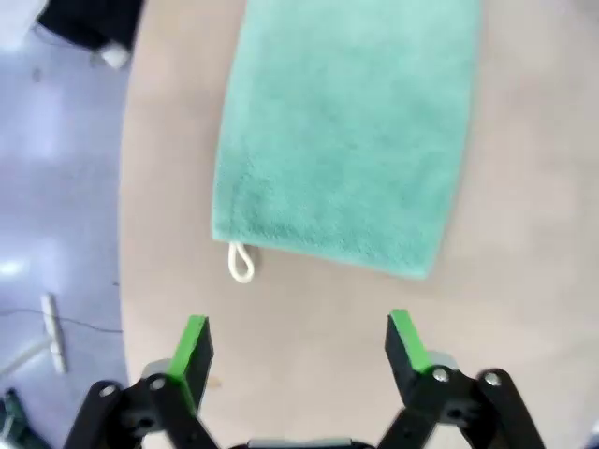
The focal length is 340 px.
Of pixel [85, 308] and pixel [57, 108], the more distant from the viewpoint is pixel [85, 308].
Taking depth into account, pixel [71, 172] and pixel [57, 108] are 1.1 ft apart.
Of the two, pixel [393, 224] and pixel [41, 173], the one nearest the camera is pixel [393, 224].
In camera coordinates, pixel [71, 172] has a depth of 4.2 ft.
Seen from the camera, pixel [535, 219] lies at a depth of 0.8 ft.
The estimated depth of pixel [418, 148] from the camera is 0.8 ft.
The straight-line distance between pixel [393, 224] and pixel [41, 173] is 5.6 ft.
